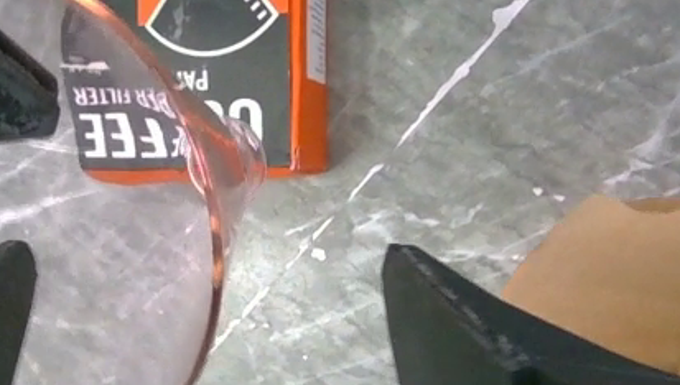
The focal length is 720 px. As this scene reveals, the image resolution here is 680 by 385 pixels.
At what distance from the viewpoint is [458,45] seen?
388 mm

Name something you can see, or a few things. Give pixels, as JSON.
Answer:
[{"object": "half-cropped coffee filter", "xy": [679, 287]}]

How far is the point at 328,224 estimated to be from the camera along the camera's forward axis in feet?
1.35

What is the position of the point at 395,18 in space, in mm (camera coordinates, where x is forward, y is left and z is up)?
(396, -29, 95)

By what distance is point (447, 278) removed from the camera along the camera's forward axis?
12.1cm

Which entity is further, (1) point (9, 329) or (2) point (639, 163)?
(2) point (639, 163)

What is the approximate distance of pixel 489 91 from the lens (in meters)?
0.39

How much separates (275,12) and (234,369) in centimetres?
21.5

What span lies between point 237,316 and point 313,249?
0.07 metres

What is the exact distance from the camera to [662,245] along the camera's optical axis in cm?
16.7

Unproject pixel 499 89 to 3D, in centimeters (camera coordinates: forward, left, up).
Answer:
(38.4, -8.1, 5.4)

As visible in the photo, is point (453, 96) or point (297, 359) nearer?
point (453, 96)

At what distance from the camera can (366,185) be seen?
0.41m

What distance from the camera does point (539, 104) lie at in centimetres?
37.9

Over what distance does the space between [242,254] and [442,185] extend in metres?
0.12

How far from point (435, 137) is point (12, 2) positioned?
0.26 meters

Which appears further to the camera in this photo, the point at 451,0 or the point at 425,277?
the point at 451,0

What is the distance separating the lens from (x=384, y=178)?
0.40 m
